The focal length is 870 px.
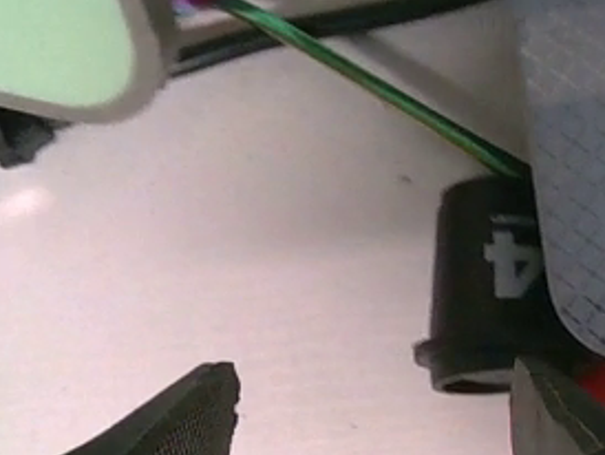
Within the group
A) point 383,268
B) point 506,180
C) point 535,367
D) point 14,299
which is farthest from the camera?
point 14,299

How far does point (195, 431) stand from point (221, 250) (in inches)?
3.83

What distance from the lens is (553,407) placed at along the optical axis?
0.374 ft

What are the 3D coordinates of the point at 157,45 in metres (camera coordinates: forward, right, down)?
(0.156, -0.025, -0.032)

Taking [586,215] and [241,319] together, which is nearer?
[586,215]

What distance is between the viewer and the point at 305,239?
21.3 centimetres

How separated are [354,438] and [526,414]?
3.13 inches

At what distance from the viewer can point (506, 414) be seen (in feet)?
0.64

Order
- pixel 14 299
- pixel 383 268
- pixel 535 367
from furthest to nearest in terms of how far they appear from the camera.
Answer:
1. pixel 14 299
2. pixel 383 268
3. pixel 535 367

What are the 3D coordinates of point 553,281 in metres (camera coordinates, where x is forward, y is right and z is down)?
(0.151, 0.045, 0.010)

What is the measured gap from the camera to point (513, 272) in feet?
0.56

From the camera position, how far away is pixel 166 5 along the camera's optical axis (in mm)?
154

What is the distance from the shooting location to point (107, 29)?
0.510ft

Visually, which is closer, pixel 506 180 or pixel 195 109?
pixel 506 180

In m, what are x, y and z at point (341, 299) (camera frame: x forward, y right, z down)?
(0.209, 0.010, 0.017)

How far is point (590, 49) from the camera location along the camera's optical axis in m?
0.15

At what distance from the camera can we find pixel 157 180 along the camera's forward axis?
0.742 ft

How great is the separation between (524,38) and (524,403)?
0.07m

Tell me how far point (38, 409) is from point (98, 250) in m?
0.04

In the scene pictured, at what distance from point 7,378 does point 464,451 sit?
120 millimetres

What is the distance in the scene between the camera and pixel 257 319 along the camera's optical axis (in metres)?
0.21
